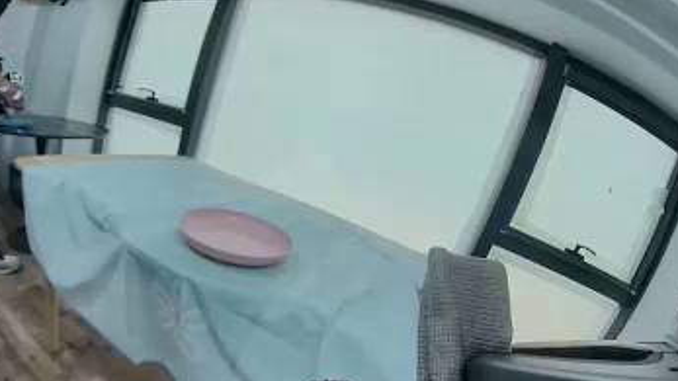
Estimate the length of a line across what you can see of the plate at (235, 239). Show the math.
Real span ≈ 24.0 cm
Edge pixels: (181, 225), (289, 252)
Span in the image = √((289 − 181)² + (252 − 225)²) = 111 px
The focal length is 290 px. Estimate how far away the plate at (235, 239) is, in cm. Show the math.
Distance = focal length × real span / span in the image = 290 × 24.0 / 111 = 62.7 cm
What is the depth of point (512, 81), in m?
1.13
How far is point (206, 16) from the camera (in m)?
1.52
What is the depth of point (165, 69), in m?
1.71
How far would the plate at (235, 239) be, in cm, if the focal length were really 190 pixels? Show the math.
Distance = focal length × real span / span in the image = 190 × 24.0 / 111 = 41.1 cm
